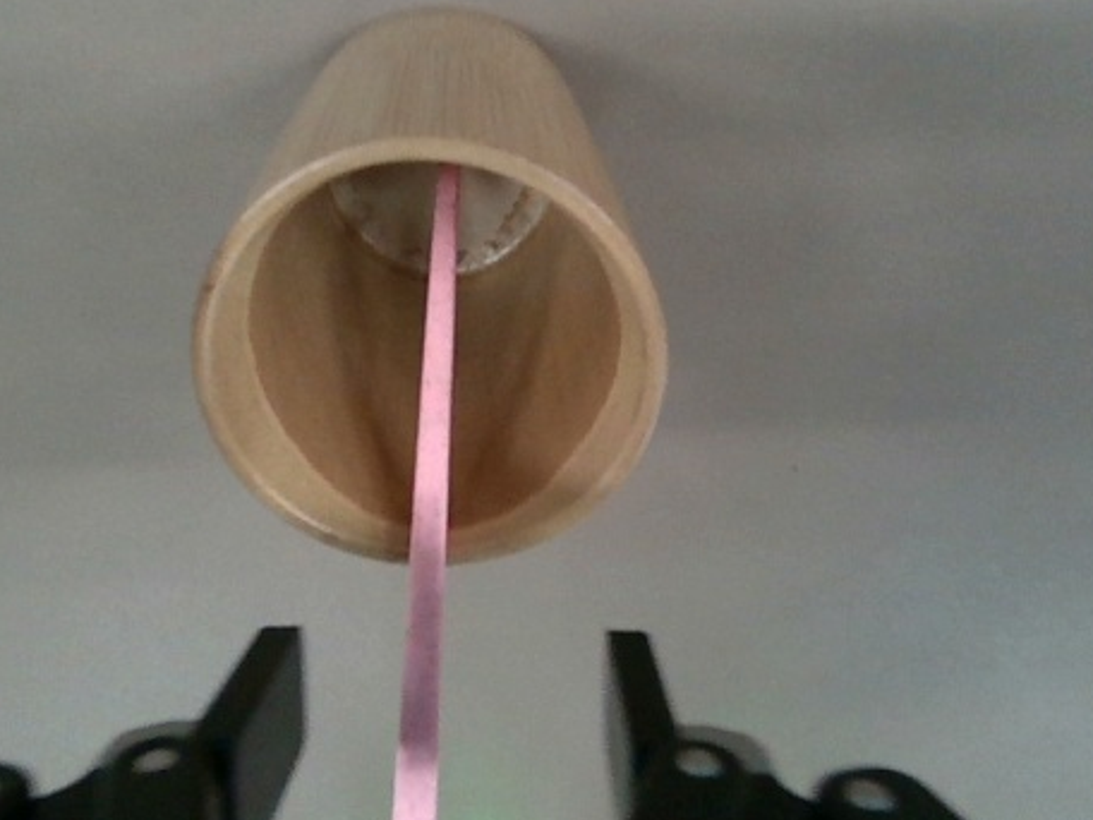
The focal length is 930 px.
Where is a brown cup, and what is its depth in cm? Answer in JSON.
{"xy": [442, 63], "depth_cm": 19.1}
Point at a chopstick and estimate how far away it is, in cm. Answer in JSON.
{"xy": [432, 483], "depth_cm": 17.1}
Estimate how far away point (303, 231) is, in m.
0.223
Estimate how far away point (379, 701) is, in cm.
37.8
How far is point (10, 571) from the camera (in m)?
0.338
